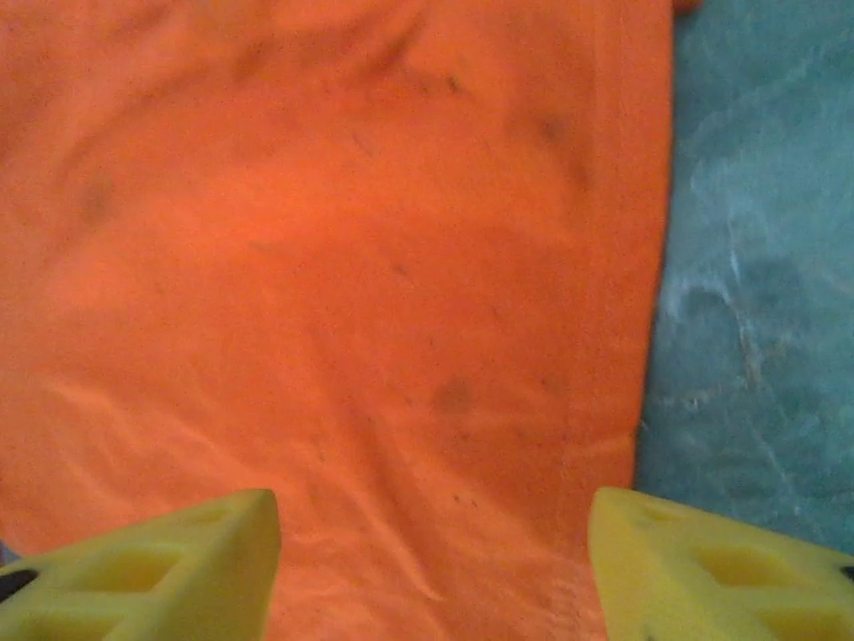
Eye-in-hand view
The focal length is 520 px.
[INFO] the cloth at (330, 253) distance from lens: 192 millimetres
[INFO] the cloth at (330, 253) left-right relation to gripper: left
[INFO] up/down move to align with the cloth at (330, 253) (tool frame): up by 9 millimetres
